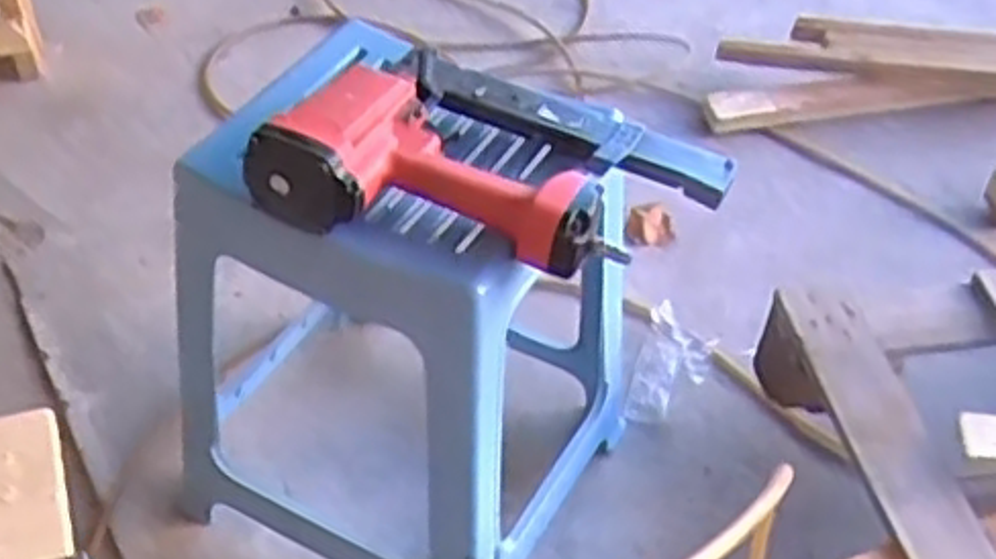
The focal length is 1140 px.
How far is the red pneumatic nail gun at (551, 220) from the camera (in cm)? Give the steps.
Opposite edges: (263, 122), (721, 202)
Physical size: about 36.3 cm
Size in pixels = sqrt((721 - 263)^2 + (202 - 122)^2) = 465 px
Depth = focal length * physical size / size in pixels = 1140 * 36.3 / 465 = 89.0 cm
